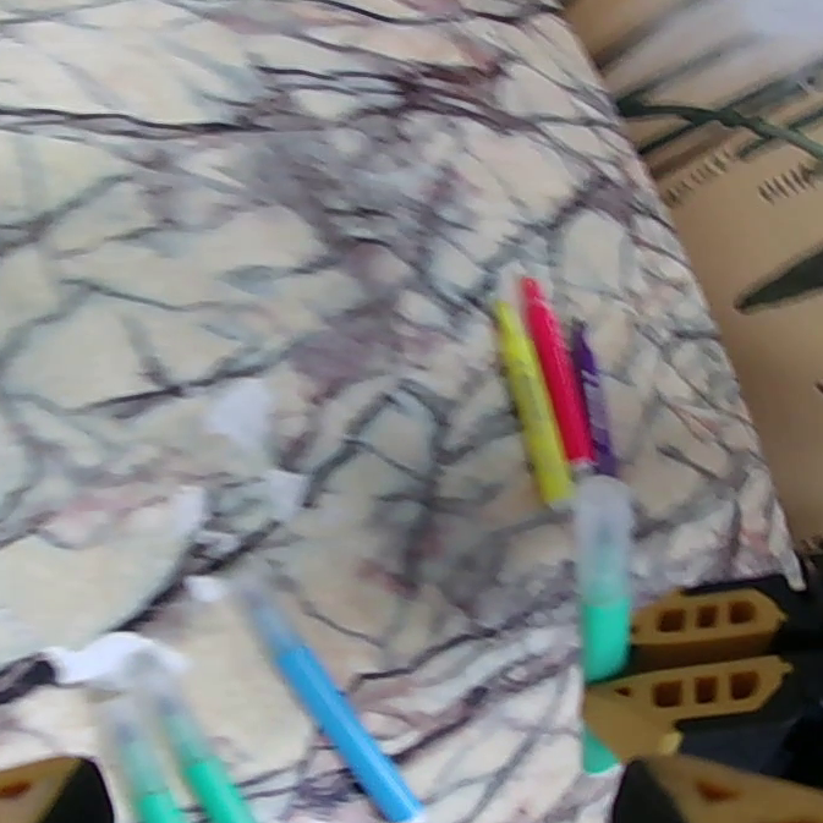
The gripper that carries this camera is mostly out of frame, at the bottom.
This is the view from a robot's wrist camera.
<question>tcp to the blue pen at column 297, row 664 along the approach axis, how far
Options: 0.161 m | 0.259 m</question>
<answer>0.161 m</answer>
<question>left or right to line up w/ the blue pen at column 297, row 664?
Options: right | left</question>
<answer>left</answer>
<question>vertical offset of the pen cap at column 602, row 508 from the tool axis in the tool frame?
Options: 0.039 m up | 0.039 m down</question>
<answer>0.039 m down</answer>
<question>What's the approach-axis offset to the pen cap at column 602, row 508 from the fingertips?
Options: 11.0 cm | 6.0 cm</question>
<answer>11.0 cm</answer>
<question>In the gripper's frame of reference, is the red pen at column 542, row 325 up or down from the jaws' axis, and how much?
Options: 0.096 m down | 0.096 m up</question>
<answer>0.096 m down</answer>
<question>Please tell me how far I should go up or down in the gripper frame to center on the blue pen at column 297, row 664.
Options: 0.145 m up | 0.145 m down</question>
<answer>0.145 m down</answer>
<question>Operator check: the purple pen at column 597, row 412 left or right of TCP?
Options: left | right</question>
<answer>right</answer>
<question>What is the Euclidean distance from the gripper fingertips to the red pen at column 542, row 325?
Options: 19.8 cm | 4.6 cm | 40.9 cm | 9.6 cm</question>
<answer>40.9 cm</answer>
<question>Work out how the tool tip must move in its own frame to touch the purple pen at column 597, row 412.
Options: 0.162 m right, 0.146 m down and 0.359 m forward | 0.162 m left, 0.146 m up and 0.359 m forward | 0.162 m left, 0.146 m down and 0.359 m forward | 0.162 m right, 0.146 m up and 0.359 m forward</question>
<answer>0.162 m right, 0.146 m down and 0.359 m forward</answer>
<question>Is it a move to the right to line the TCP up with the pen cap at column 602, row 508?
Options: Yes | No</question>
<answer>Yes</answer>
